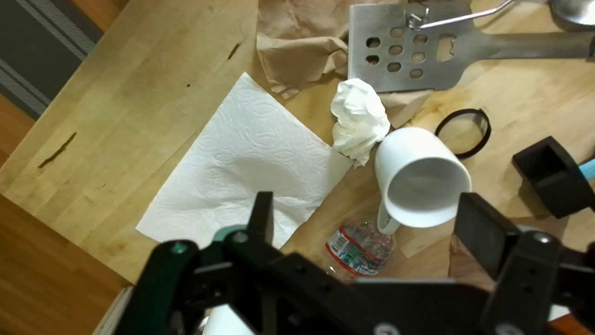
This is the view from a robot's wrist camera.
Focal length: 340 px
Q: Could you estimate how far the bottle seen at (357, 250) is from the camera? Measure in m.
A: about 0.426 meters
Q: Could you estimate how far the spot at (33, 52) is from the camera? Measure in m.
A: about 1.207 meters
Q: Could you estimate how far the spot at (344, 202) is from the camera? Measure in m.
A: about 0.449 meters
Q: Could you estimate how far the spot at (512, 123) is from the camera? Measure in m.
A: about 0.388 meters
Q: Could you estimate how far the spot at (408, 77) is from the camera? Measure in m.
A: about 0.361 meters
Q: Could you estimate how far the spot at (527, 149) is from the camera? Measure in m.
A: about 0.397 meters
